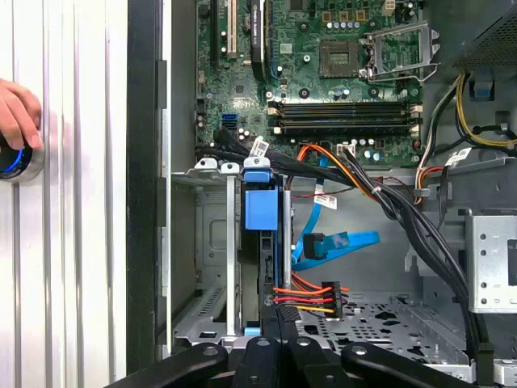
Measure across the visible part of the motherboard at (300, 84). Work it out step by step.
Physical span ≈ 24.1 cm
Endpoints: (197, 84), (419, 84)
Apparent span = 419 - 197 = 222 px
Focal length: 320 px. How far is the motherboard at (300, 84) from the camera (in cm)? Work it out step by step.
Distance from the camera = focal length · physical span / apparent span = 320 · 24.1 / 222 = 34.7 cm
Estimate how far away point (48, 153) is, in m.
0.391
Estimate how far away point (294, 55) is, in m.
0.353
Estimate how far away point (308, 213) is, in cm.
36.3
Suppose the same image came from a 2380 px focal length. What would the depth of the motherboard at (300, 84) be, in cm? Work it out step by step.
Distance from the camera = focal length · physical span / apparent span = 2380 · 24.1 / 222 = 258.4 cm
